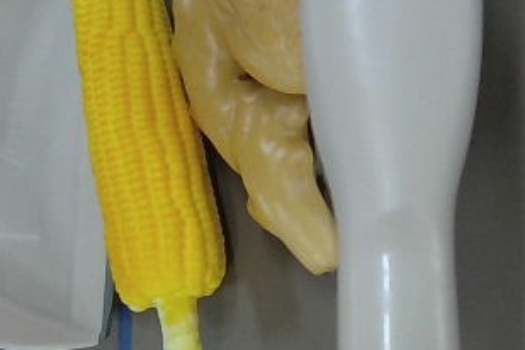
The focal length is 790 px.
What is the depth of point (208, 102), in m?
0.32
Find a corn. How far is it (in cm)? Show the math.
Position in the image: (155, 194)
Opposite edges: (90, 151), (195, 130)
Span in pixels = √((195 − 90)² + (151 − 130)²) = 107 px
Actual span ≈ 4.5 cm
Depth = focal length × actual span ÷ span in pixels = 790 × 4.5 ÷ 107 = 33.2 cm
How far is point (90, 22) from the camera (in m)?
0.34
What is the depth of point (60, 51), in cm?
40.7
